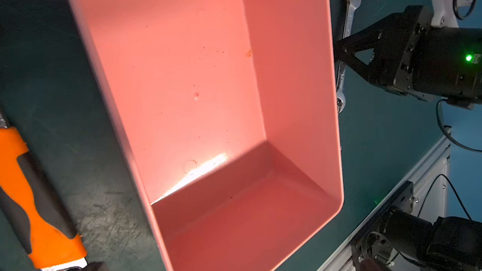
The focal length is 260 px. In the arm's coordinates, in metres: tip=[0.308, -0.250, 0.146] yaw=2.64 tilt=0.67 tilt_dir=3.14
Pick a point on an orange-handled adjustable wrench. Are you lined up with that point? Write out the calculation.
Orange-handled adjustable wrench: at (20, 188)
Going straight down, the gripper lands at: (141, 154)
Gap right in the picture ≈ -0.073 m
Gap up in the picture ≈ -0.002 m
Picture right, in the arm's axes = (cos(yaw), sin(yaw)) = (cos(2.64), sin(2.64)) = (-0.877, 0.481)
Picture up, in the arm's axes = (-sin(yaw), cos(yaw)) = (-0.481, -0.877)
Move = gap right × picture right + gap up × picture up = -0.073 × (-0.877, 0.481) + (-0.002) × (-0.481, -0.877) = (0.065, -0.033) m
Target = tip + move = (0.308, -0.250) + (0.065, -0.033) = (0.373, -0.283) m
Distance to move = √(0.065² + (-0.033)²) = 0.073 m
Lined up (within 0.02 m)? 0.073 ≥ 0.02, so no
